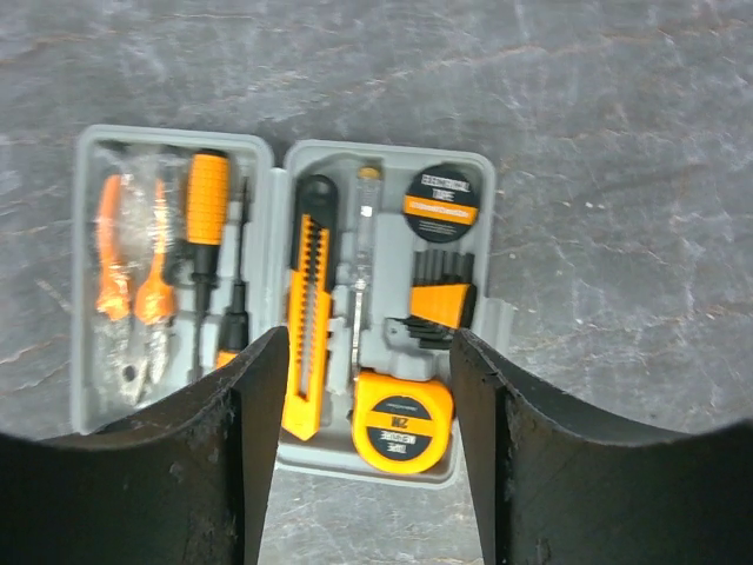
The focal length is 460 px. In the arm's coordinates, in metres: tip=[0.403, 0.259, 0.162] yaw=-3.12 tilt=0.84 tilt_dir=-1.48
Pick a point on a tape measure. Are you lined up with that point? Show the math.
Tape measure: at (401, 417)
Spot straight below the gripper: (386, 302)
Offset right in the picture: about 0.010 m
Offset up in the picture: about -0.068 m
Picture right, in the arm's axes = (cos(yaw), sin(yaw)) = (cos(-3.12), sin(-3.12)) = (-1.000, -0.022)
Picture up, in the arm's axes = (-sin(yaw), cos(yaw)) = (0.022, -1.000)
Move = offset right * picture right + offset up * picture up = 0.010 * (-1.000, -0.022) + (-0.068) * (0.022, -1.000) = (-0.011, 0.068) m
Target = tip + move = (0.403, 0.259) + (-0.011, 0.068) = (0.392, 0.327) m
Distance to move = sqrt((-0.011)^2 + 0.068^2) = 0.069 m
Lined up (within 0.02 m)? 0.069 >= 0.02, so no
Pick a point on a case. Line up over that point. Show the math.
Case: at (388, 347)
Spot straight below the gripper: (386, 302)
Offset right in the picture: about 0.001 m
Offset up in the picture: about -0.028 m
Picture right, in the arm's axes = (cos(yaw), sin(yaw)) = (cos(-3.12), sin(-3.12)) = (-1.000, -0.022)
Picture up, in the arm's axes = (-sin(yaw), cos(yaw)) = (0.022, -1.000)
Move = offset right * picture right + offset up * picture up = 0.001 * (-1.000, -0.022) + (-0.028) * (0.022, -1.000) = (-0.002, 0.028) m
Target = tip + move = (0.403, 0.259) + (-0.002, 0.028) = (0.401, 0.287) m
Distance to move = sqrt((-0.002)^2 + 0.028^2) = 0.028 m
Lined up already (within 0.02 m)? 0.028 >= 0.02, so no
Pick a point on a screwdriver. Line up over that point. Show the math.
Screwdriver: at (233, 326)
Spot straight below the gripper: (386, 302)
Offset right in the picture: about -0.093 m
Offset up in the picture: about -0.014 m
Picture right, in the arm's axes = (cos(yaw), sin(yaw)) = (cos(-3.12), sin(-3.12)) = (-1.000, -0.022)
Picture up, in the arm's axes = (-sin(yaw), cos(yaw)) = (0.022, -1.000)
Move = offset right * picture right + offset up * picture up = -0.093 * (-1.000, -0.022) + (-0.014) * (0.022, -1.000) = (0.093, 0.016) m
Target = tip + move = (0.403, 0.259) + (0.093, 0.016) = (0.496, 0.275) m
Distance to move = sqrt(0.093^2 + 0.016^2) = 0.094 m
Lined up already (within 0.02 m)? 0.094 >= 0.02, so no
